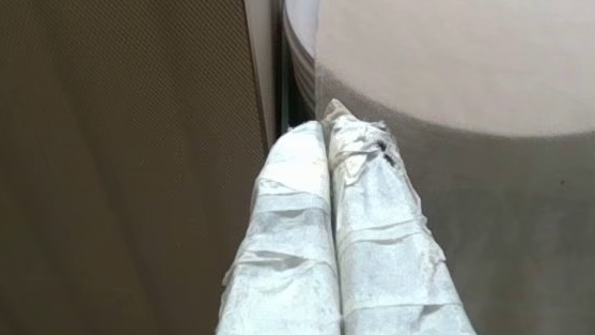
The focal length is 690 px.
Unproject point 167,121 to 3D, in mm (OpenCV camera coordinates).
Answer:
(-84, -29, 429)

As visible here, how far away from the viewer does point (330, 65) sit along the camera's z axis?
0.366 meters

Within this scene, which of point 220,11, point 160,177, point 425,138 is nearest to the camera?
point 425,138

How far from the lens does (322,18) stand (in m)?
0.396

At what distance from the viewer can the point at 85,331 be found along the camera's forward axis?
589 millimetres

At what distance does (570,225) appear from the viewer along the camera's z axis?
356 millimetres

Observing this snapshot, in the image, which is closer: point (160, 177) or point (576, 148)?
point (576, 148)

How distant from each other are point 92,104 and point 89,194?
0.082m

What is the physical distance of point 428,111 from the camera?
342 millimetres

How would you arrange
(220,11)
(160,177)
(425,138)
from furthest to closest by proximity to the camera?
(160,177)
(220,11)
(425,138)

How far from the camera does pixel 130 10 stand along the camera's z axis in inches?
14.76

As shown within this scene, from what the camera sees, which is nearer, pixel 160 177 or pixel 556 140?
pixel 556 140

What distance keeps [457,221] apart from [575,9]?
161 millimetres

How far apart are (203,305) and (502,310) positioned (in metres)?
0.257

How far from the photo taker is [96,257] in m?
0.522

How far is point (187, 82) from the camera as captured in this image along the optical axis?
409mm

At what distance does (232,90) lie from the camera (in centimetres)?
41.3

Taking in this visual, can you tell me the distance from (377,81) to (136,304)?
0.313 meters

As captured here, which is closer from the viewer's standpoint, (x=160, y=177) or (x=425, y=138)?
(x=425, y=138)

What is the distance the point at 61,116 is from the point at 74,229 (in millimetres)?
108

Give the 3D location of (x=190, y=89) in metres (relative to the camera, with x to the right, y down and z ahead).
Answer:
(-0.066, -0.047, 0.412)

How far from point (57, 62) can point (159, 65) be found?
6.1 cm

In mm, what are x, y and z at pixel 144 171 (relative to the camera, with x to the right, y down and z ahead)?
(-105, 3, 460)
